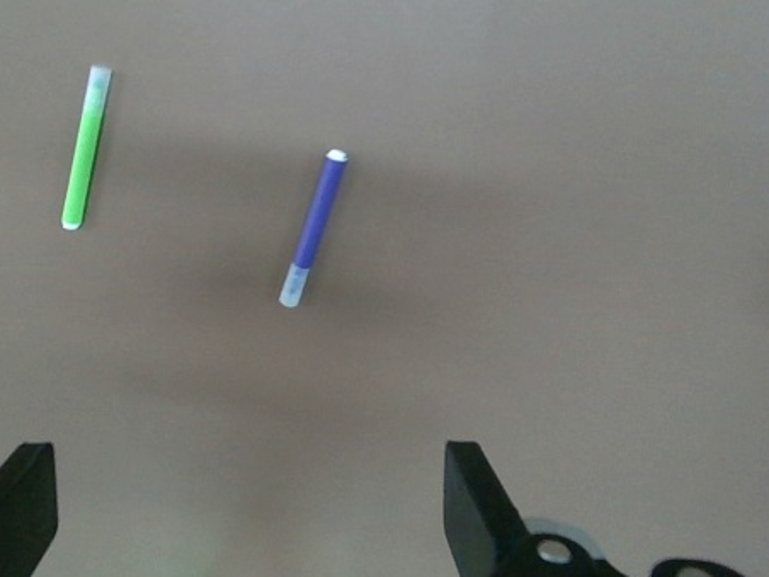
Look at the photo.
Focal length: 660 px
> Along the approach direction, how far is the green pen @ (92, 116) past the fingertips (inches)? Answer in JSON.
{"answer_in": 13.8}
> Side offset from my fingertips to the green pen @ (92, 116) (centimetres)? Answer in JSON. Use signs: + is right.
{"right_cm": -14.3}
